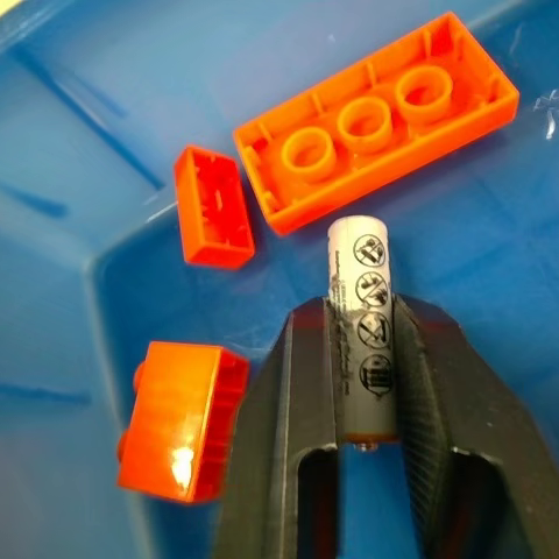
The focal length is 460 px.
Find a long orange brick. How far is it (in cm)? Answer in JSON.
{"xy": [375, 128], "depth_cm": 11.7}
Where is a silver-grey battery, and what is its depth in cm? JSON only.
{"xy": [360, 292], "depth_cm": 9.6}
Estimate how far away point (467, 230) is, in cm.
11.0
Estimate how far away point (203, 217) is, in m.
0.116
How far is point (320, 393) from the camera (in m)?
0.066
